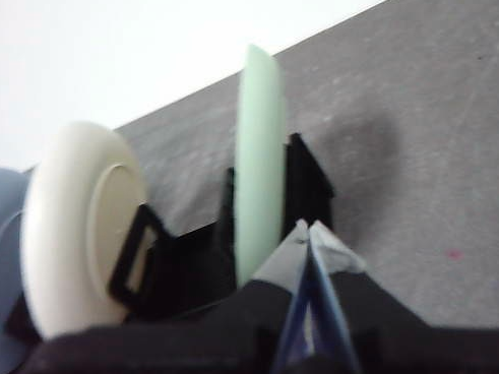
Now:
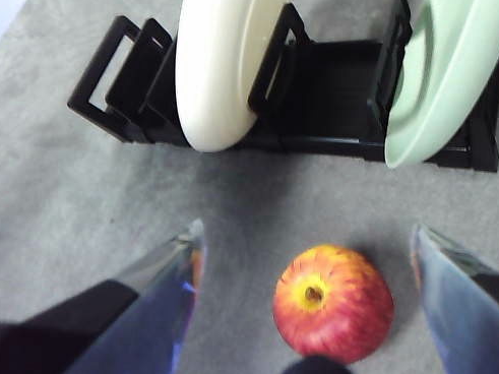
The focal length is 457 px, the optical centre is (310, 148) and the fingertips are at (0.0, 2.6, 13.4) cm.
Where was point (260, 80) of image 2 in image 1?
[120, 268]
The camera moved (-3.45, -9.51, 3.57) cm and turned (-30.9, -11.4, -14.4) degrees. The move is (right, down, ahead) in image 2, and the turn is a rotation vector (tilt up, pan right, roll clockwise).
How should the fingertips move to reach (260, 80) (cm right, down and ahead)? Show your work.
Same point in image 1: (120, 268)
Lens distortion: small
Without the rotation = (120, 268) rotated by (30.9, 11.4, 14.4) degrees = (225, -22)
Parallax in y = -22 - 80 = -102 px
Pixels from centre = -22 - 148 = -170 px
Depth = (focal length * move down - pixels from centre * move ahead) / parallax = (457 * (-9.51) - (-170) * 3.57) / (-102) = (-4346.07 - (-606.9)) / (-102) = -3739.17 / (-102) = 36.7 cm
Right of the camera = (x - centre x) * depth / focal length = (260 - 310) * 36.7 / 457 = -4.0 cm
Down from the camera = (y - centre y) * depth / focal length = (80 - 148) * 36.7 / 457 = -5.5 cm
From the fingertips = (right, down, depth) - fingertips = (-4.0, -5.5, 36.7) - (0.0, 2.6, 13.4) = (-4.0, -8.1, 23.3) cm
If I closed now, would that point be between the fingertips? no
